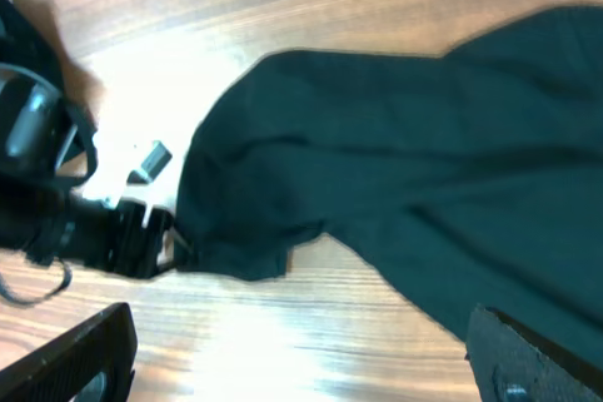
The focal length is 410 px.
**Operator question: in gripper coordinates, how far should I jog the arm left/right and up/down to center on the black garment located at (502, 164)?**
16.1 cm to the right; 6.3 cm down

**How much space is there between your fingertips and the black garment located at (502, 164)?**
30.0 cm

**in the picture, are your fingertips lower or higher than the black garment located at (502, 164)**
lower

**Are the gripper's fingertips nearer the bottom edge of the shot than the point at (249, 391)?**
no

